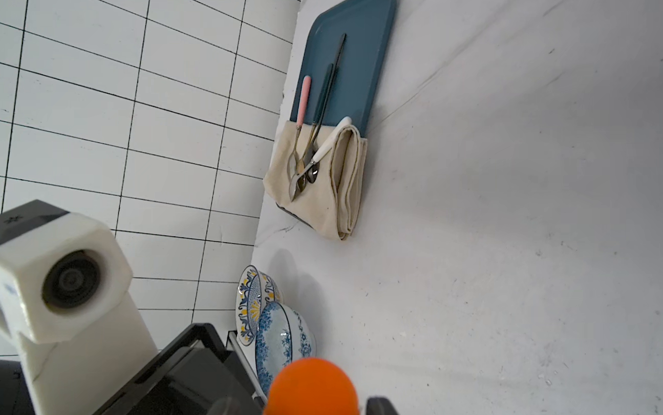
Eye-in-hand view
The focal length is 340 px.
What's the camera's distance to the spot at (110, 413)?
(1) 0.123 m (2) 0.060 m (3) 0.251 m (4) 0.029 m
1
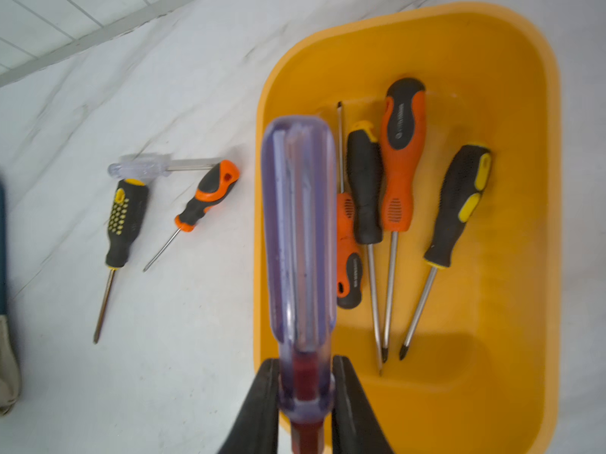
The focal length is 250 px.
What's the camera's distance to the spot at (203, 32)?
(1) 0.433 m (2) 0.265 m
2
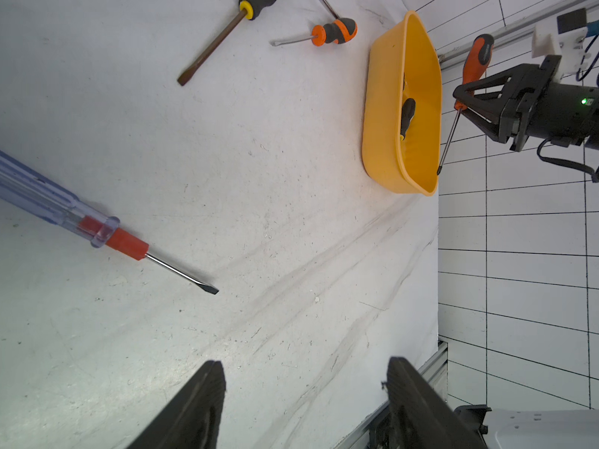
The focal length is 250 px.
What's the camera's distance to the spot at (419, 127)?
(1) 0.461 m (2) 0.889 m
1
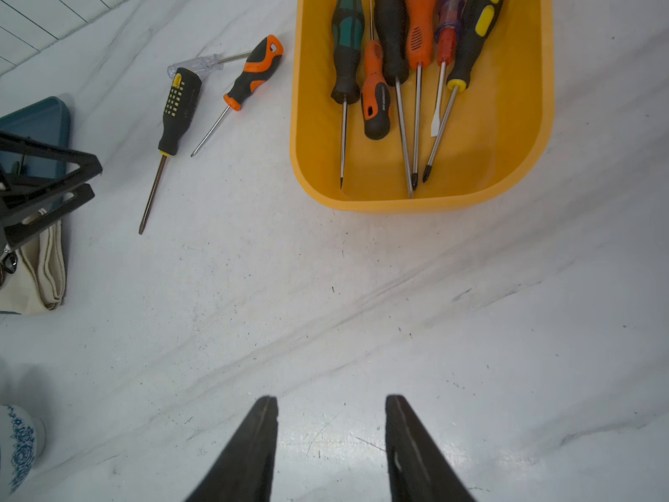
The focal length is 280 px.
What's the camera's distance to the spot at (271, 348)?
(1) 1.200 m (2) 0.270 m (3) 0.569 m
2
